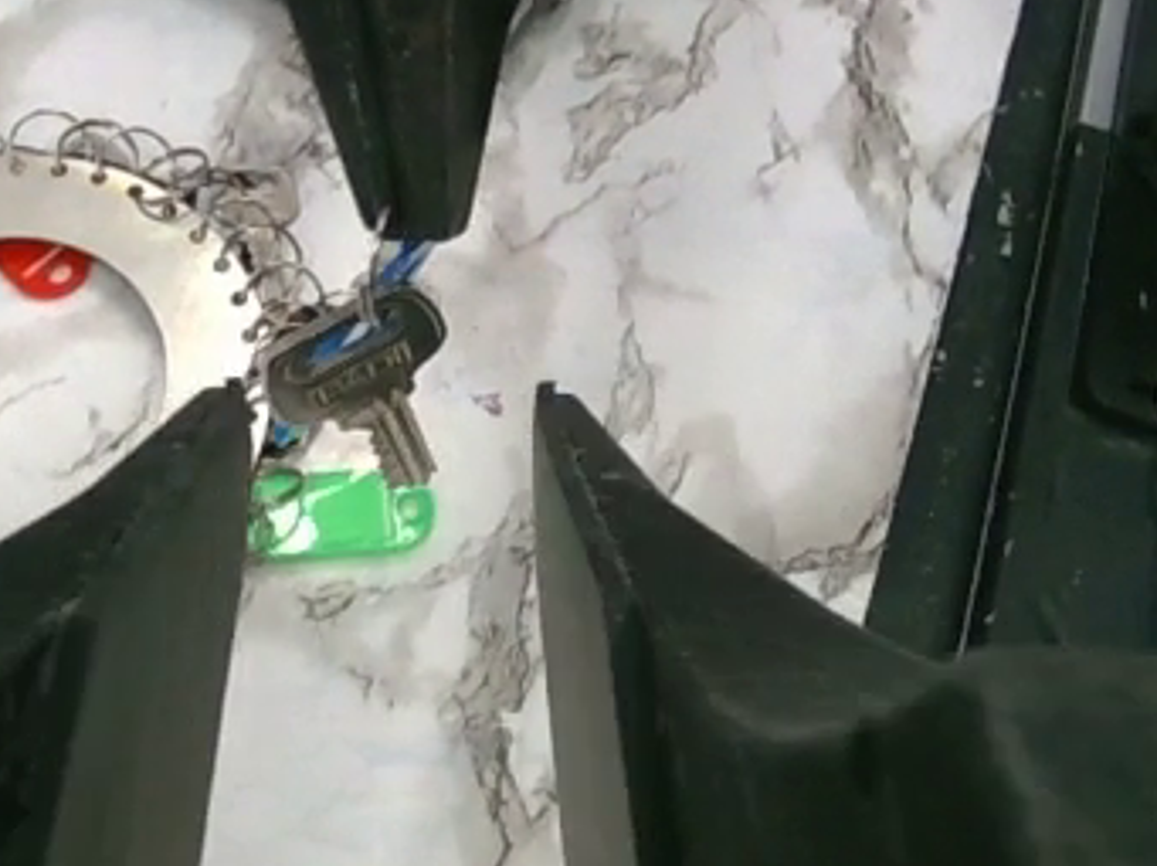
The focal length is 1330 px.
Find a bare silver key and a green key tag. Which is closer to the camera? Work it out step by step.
Bare silver key: at (344, 371), depth ≈ 17.3 cm
Green key tag: at (307, 514), depth ≈ 32.8 cm
Depths: 17.3 < 32.8
Closer to the camera: bare silver key
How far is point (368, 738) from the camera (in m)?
0.304
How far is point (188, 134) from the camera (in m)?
0.395
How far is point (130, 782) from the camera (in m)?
0.091
